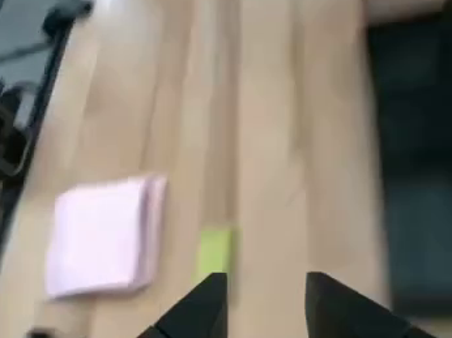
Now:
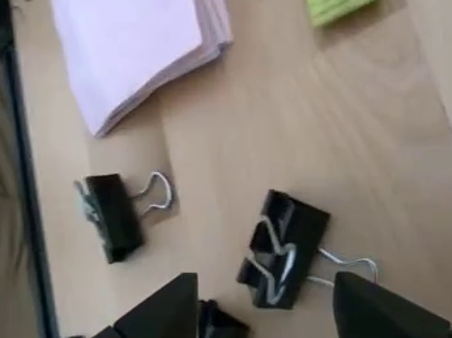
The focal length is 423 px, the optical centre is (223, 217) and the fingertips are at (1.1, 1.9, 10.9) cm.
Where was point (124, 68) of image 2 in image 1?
[84, 270]
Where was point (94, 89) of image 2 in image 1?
[60, 271]
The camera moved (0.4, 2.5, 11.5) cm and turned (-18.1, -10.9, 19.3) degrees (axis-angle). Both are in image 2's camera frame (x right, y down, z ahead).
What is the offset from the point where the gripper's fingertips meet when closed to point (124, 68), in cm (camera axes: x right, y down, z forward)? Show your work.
In image 1: (84, 270)
Lens distortion: small
With the camera's turn undone = (84, 270) rotated by (18.1, 10.9, -19.3) degrees = (170, 166)
Disparity in y = 166 − 68 = 98 px
Pixels from centre = 166 − 217 = -51 px
Depth = (focal length × move down − pixels from centre × move ahead) / disparity = (423 × 2.5 − (-51) × 11.5) / 98 = (1057.5 − (-586.5)) / 98 = 1644 / 98 = 16.8 cm
Right of the camera = (x − centre x) × depth / focal length = (124 − 223) × 16.8 / 423 = -3.9 cm
Down from the camera = (y − centre y) × depth / focal length = (68 − 217) × 16.8 / 423 = -5.9 cm
Offset = (right, down, depth) − fingertips = (-3.9, -5.9, 16.8) − (1.1, 1.9, 10.9) = (-5.0, -7.8, 5.9) cm
Would the fingertips close on that exact spot? no
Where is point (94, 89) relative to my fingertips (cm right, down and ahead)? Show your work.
In image 1: (60, 271)
Lens distortion: small
With the camera's turn undone = (60, 271) rotated by (18.1, 10.9, -19.3) degrees = (150, 174)
Disparity in y = 174 − 89 = 85 px
Pixels from centre = 174 − 217 = -43 px
Depth = (focal length × move down − pixels from centre × move ahead) / disparity = (423 × 2.5 − (-43) × 11.5) / 85 = (1057.5 − (-494.5)) / 85 = 1552 / 85 = 18.3 cm
Right of the camera = (x − centre x) × depth / focal length = (94 − 223) × 18.3 / 423 = -5.6 cm
Down from the camera = (y − centre y) × depth / focal length = (89 − 217) × 18.3 / 423 = -5.5 cm
Offset = (right, down, depth) − fingertips = (-5.6, -5.5, 18.3) − (1.1, 1.9, 10.9) = (-6.7, -7.4, 7.4) cm
Would the fingertips close on that exact spot? no
